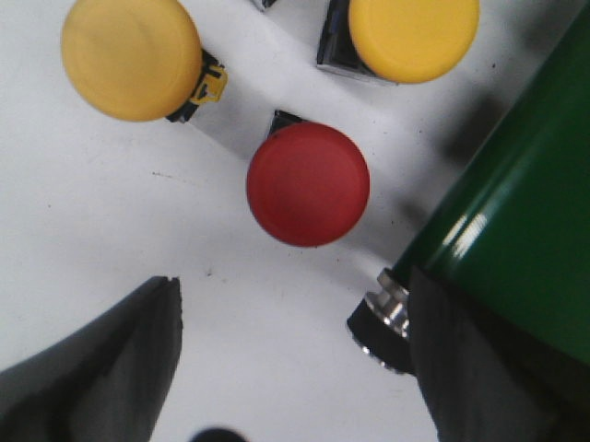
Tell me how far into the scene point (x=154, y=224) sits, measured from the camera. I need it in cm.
Approx. 21.1 centimetres

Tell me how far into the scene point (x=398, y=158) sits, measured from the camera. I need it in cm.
Approx. 21.6 centimetres

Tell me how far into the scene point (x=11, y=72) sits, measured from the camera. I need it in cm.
Approx. 19.3 centimetres

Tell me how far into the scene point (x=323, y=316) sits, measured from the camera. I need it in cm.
Approx. 22.9 centimetres

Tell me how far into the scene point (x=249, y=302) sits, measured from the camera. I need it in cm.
Approx. 22.3 centimetres

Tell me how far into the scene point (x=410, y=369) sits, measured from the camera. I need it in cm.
Approx. 15.7 centimetres

